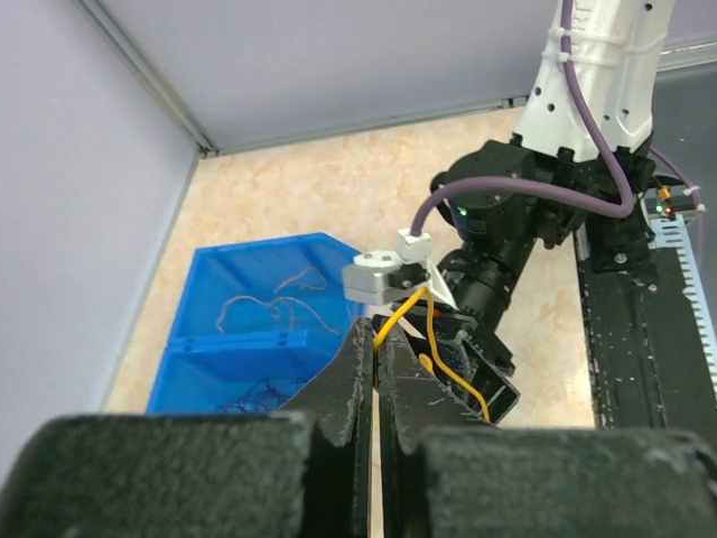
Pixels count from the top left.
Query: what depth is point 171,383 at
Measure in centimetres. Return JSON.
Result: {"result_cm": 62.3}
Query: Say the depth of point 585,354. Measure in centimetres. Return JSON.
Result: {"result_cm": 56.2}
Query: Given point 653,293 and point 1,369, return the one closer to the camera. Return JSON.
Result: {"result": "point 653,293"}
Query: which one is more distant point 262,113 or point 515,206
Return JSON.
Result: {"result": "point 262,113"}
